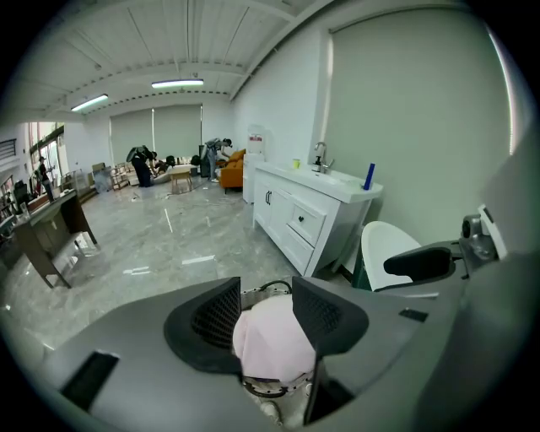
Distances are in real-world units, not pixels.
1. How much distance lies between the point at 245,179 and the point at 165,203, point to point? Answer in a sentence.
A straight line from the point at 245,179 to the point at 165,203 would be 1.60 m long.
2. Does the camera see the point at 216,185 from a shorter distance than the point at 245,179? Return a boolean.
False
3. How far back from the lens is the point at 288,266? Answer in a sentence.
The picture puts the point at 288,266 at a depth of 1.12 m.
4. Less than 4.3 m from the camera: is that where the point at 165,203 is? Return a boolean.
True
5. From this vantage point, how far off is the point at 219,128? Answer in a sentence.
In this image, the depth of the point at 219,128 is roughly 3.72 m.
